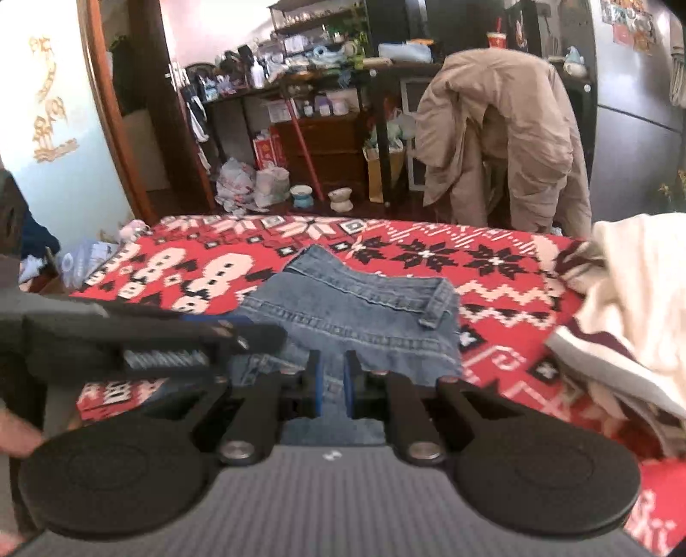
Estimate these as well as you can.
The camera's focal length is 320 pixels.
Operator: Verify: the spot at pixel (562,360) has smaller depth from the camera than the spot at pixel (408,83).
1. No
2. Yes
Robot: 2
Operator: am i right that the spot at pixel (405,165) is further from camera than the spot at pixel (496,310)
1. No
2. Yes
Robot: 2
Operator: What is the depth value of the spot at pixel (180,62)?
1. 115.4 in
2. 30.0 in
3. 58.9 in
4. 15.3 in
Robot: 3
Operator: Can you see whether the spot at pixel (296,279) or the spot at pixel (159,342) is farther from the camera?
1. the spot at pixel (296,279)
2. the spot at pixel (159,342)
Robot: 1
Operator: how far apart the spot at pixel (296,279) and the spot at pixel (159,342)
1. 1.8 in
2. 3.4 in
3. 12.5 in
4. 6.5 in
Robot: 4
